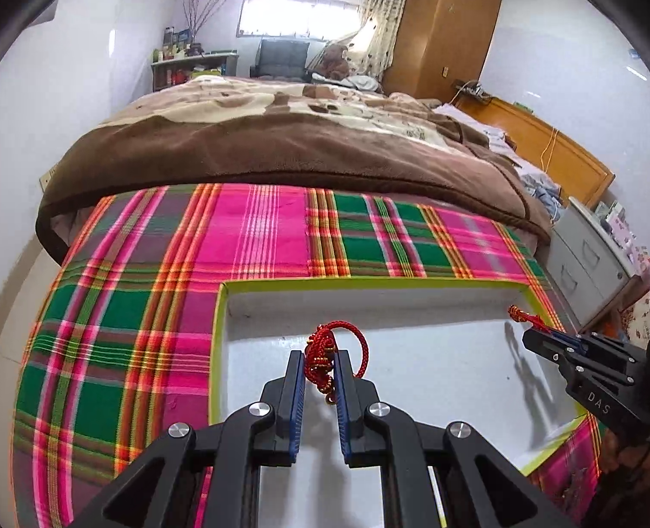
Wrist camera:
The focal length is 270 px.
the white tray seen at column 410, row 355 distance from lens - 16.9 centimetres.
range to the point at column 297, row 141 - 57.6 centimetres.
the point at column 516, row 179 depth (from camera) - 85.1 centimetres.
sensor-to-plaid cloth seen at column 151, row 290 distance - 16.8 centimetres.
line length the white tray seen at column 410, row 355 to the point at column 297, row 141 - 55.3 centimetres.
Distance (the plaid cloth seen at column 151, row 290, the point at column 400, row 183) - 57.1 centimetres.
